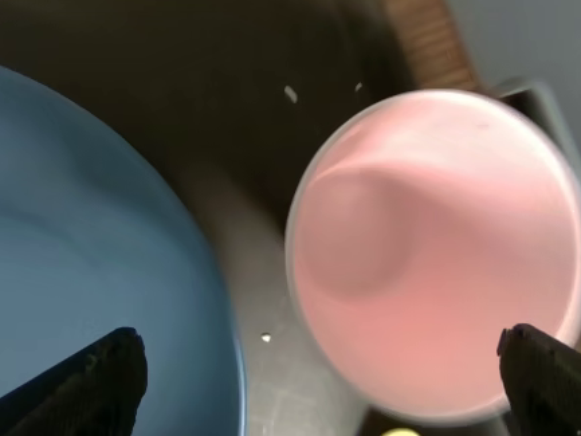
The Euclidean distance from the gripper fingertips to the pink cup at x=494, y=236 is 6.3cm.
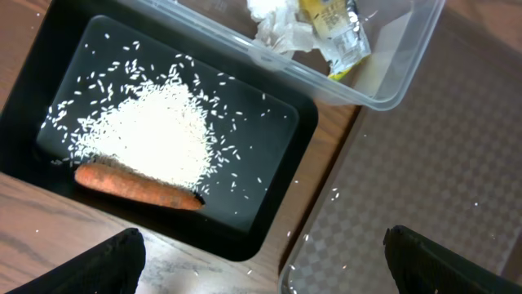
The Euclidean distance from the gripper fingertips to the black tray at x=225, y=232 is 22.2cm.
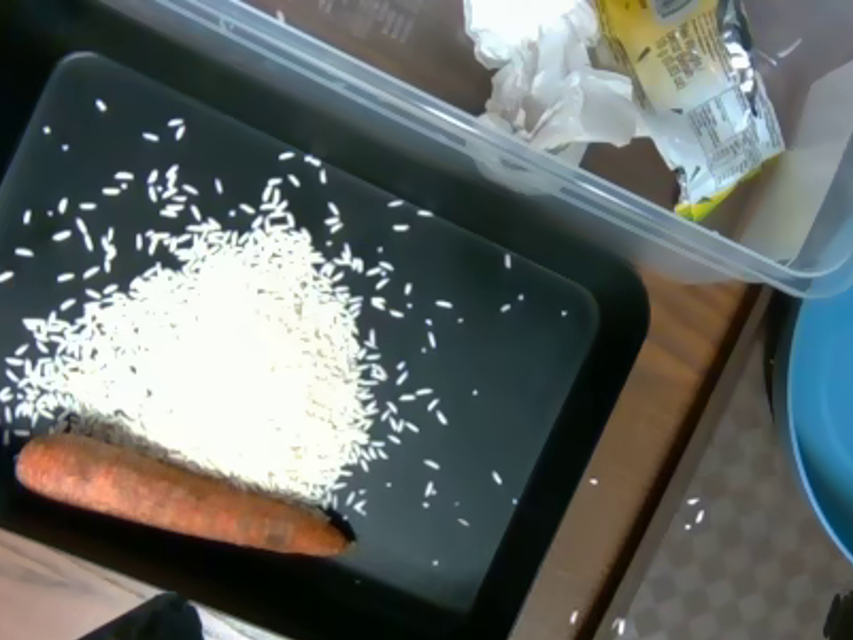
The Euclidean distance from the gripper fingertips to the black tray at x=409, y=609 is 22.3cm.
